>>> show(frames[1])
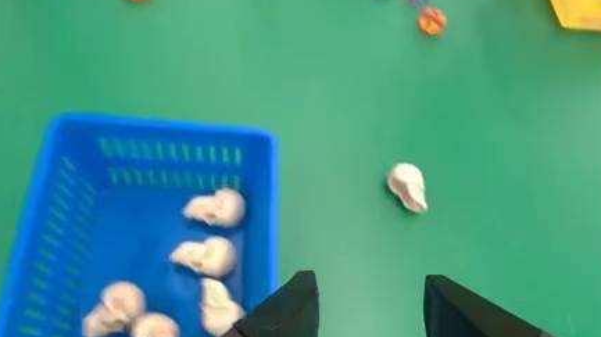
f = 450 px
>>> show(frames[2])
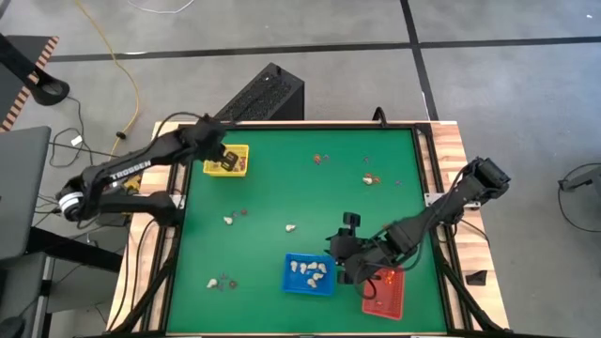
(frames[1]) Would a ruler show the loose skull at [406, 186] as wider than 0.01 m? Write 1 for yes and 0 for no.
1
